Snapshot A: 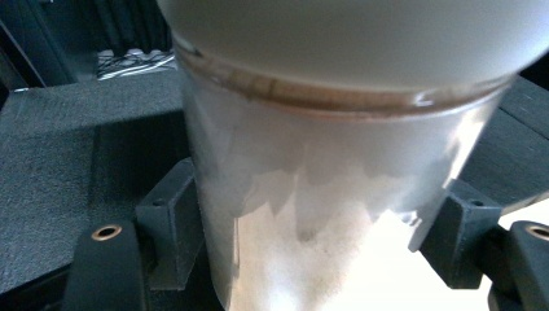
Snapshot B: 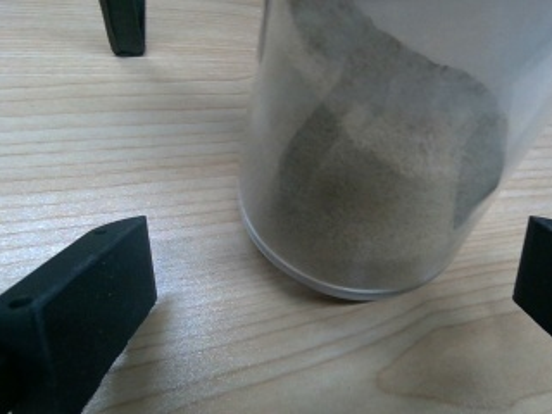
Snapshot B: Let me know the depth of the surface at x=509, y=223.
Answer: about 12.9 cm
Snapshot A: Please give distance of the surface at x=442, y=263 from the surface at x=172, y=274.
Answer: about 7.4 cm
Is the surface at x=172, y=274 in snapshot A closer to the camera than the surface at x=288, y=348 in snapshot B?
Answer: yep
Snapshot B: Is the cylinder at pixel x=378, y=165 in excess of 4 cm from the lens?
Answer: yep
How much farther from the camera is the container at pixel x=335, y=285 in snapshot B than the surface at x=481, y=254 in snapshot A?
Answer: 2.6 cm
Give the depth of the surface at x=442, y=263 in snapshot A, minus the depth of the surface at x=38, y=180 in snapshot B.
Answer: -4.3 cm
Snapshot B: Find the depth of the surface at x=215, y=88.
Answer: about 15.6 cm
